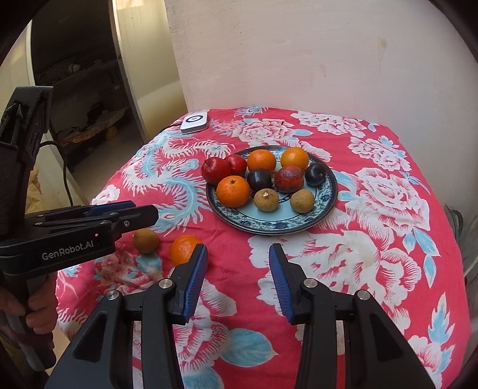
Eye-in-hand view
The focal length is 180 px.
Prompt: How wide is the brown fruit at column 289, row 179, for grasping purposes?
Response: 0.031 metres

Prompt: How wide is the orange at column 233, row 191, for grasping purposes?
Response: 0.033 metres

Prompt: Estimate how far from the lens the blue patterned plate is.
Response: 0.172 metres

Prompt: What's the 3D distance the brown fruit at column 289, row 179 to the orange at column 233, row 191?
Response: 0.059 metres

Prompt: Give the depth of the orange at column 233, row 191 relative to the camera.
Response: 0.177 metres

